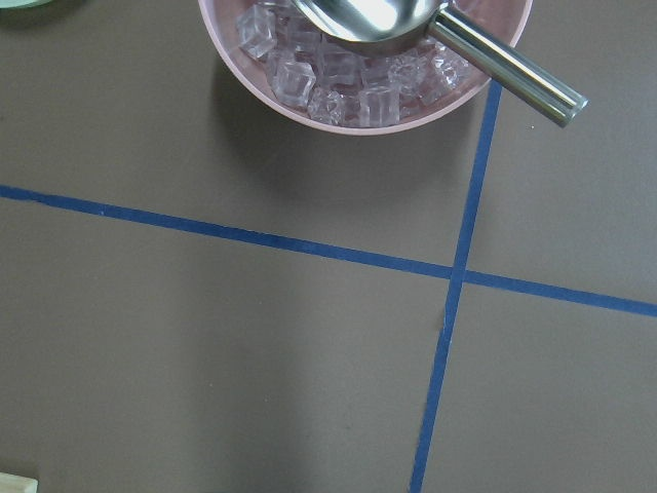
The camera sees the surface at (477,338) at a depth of 382 mm.
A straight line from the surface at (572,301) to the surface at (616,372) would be 68 mm long.
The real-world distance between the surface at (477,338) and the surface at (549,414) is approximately 86 mm.
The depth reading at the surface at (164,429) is 389 mm.
